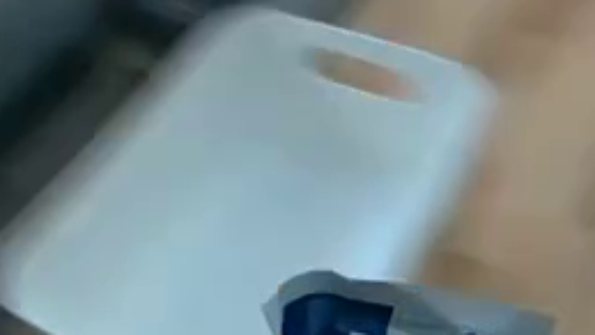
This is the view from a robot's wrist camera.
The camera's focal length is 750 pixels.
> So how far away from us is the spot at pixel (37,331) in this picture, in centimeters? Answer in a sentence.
Along the camera's viewing axis, the spot at pixel (37,331) is 27 centimeters out.
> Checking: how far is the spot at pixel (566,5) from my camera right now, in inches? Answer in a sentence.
The distance between the lens and the spot at pixel (566,5) is 20 inches.
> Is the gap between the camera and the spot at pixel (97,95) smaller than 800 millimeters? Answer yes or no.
Yes.
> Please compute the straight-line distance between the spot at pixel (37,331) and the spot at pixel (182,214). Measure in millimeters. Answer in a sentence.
Taking depth into account, the spot at pixel (37,331) and the spot at pixel (182,214) are 133 millimeters apart.
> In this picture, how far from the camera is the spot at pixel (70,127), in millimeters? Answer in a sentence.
Seen from the camera, the spot at pixel (70,127) lies at a depth of 457 millimeters.
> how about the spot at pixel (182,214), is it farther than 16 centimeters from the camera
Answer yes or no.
Yes.
